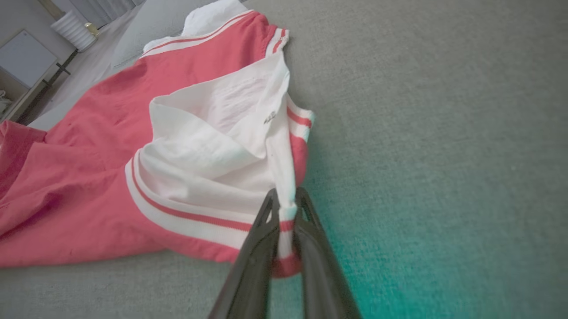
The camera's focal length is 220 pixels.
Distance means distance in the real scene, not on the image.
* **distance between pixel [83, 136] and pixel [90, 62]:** 2.845 meters
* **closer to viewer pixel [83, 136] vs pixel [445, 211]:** pixel [445, 211]
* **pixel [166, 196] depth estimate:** 0.117 meters
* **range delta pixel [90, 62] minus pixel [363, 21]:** 1.951 meters
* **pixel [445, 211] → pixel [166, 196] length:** 0.140 meters
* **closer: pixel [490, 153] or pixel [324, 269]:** pixel [324, 269]
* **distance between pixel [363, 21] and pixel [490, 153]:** 0.145 meters
